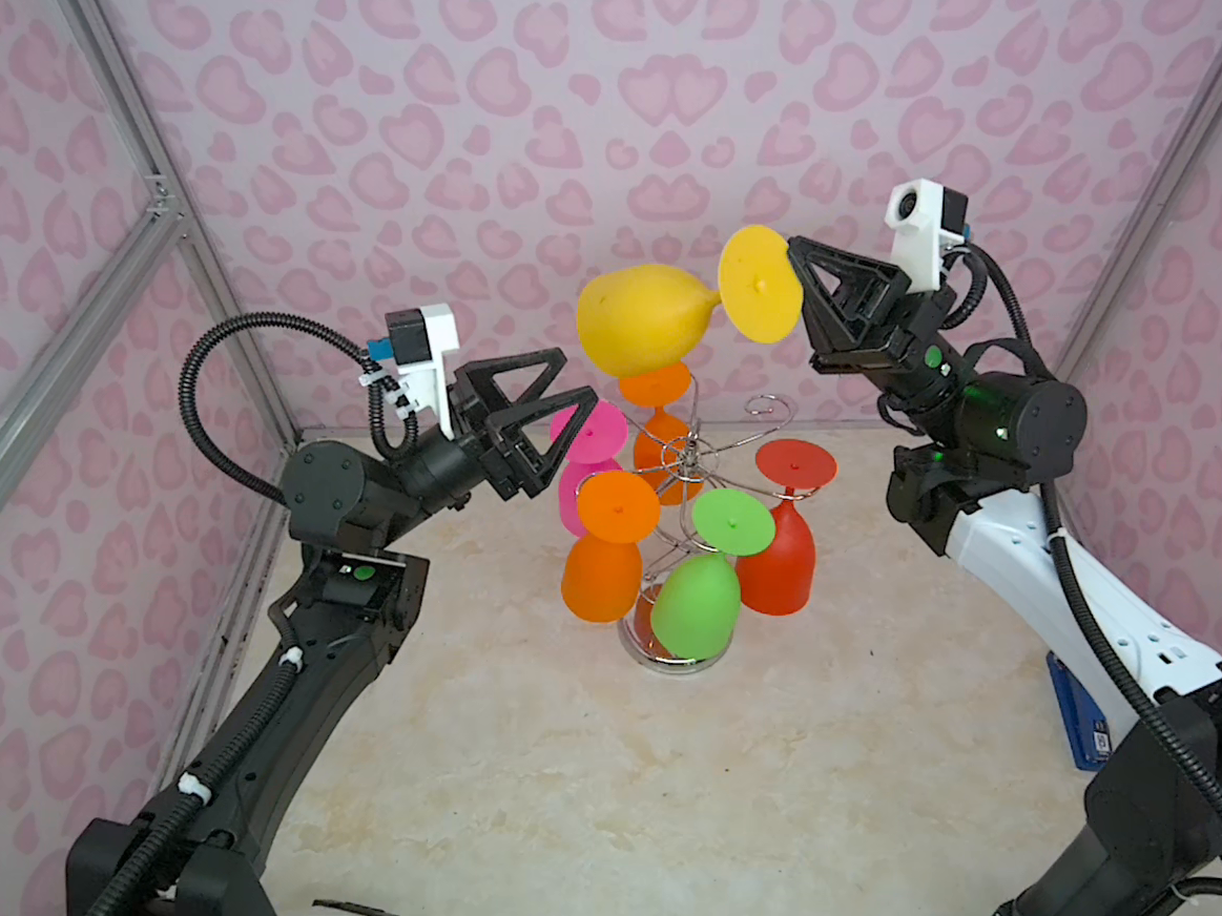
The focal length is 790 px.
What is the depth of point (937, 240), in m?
0.547
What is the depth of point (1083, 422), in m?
0.515
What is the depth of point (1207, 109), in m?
0.865
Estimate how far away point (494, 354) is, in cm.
115.5
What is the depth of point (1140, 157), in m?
0.939
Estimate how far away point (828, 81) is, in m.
0.879
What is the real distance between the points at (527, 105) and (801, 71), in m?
0.309
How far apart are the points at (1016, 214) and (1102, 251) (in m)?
0.149
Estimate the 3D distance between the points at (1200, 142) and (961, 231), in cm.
56.6
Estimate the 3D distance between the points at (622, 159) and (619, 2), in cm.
16.6
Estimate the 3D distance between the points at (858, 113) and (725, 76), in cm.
16.2
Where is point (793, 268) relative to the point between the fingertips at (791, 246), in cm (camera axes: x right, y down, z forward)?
0.2, 1.4, 0.2
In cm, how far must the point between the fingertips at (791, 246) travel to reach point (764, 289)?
3.8
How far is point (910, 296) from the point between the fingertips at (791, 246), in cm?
9.1
